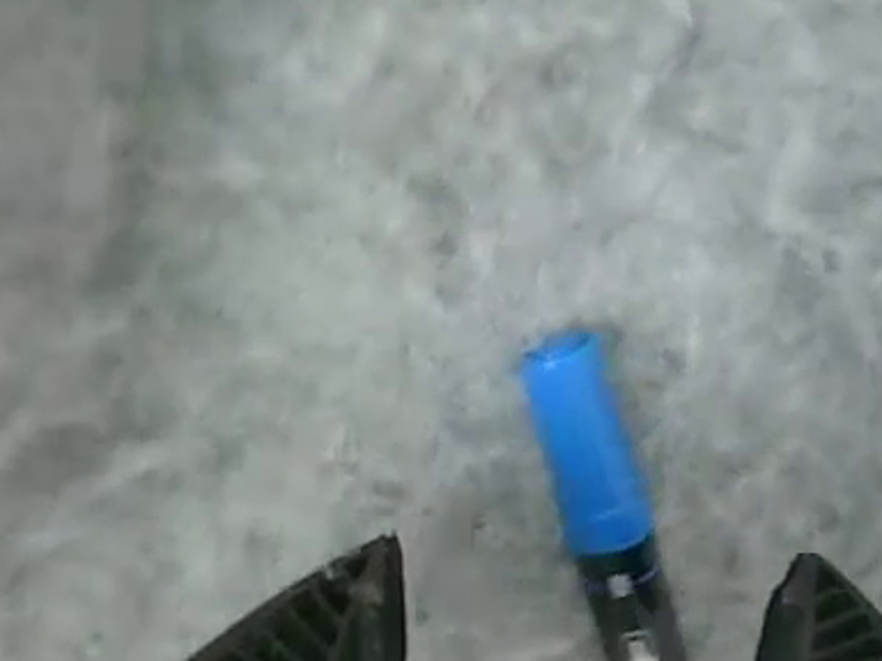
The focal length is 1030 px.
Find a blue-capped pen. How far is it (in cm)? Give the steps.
Pixel: (584, 432)
Edge pixels: (604, 655), (679, 634)
Apparent size = sqrt((679 - 604)^2 + (655 - 634)^2) = 78 px
True size ≈ 1.0 cm
Depth = focal length * true size / apparent size = 1030 * 1.0 / 78 = 13.2 cm
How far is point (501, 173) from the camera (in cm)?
12.2
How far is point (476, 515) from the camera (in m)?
0.135
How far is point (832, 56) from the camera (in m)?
0.122
